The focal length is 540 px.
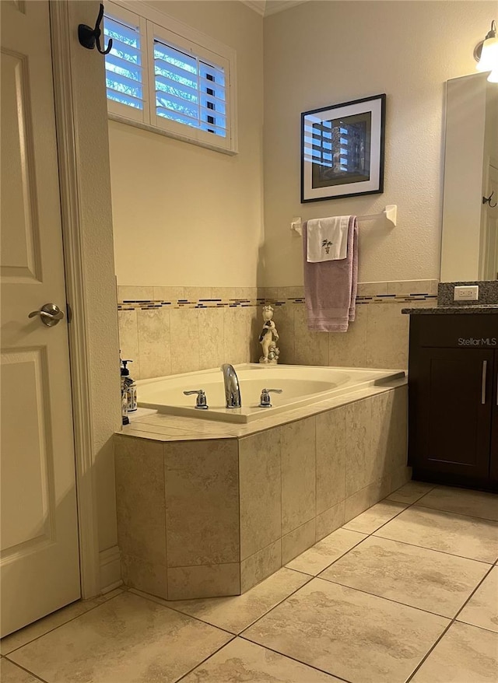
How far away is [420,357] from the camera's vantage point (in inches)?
105

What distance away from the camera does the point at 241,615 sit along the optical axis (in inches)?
62.6

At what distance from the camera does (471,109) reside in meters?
2.85

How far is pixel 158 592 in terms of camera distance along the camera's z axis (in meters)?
1.71

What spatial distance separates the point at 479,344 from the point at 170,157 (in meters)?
1.84

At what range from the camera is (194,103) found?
9.91 feet

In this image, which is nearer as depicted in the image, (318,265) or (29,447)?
(29,447)

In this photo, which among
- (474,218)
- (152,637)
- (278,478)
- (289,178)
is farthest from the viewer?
(289,178)

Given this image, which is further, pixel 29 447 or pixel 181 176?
pixel 181 176

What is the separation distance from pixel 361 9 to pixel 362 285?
1609 mm

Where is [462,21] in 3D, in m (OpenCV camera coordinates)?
(1.12, -1.69, 2.86)

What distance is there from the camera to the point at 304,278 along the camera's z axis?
3373 mm

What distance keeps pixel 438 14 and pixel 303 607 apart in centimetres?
300

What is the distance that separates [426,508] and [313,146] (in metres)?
2.25

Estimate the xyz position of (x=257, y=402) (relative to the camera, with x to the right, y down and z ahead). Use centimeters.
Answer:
(5, 34, 303)

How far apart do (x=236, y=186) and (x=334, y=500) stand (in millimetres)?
2081

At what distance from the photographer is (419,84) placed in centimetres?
302

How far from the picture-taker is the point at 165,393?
2598 mm

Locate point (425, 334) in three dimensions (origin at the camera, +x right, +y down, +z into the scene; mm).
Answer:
(860, -32, 2648)

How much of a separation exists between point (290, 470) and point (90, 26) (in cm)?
158

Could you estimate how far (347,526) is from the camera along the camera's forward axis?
2.24 metres

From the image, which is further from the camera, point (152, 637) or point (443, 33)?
point (443, 33)

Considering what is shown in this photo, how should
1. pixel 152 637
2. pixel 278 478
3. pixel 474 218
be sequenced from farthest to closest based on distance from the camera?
pixel 474 218 → pixel 278 478 → pixel 152 637
